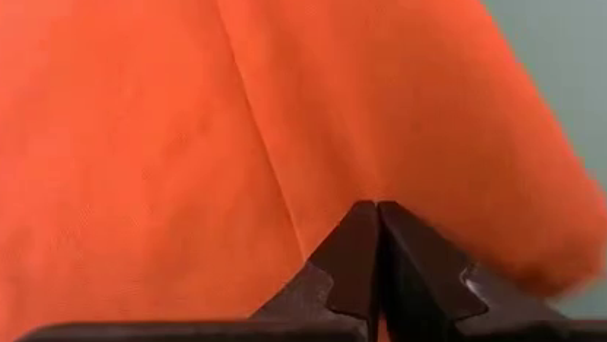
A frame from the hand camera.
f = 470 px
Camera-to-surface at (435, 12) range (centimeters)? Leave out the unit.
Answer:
12
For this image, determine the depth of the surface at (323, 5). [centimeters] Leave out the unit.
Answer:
13
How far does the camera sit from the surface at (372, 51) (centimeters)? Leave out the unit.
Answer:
12
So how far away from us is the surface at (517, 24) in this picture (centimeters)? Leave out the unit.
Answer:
13
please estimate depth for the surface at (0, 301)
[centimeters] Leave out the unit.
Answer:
14
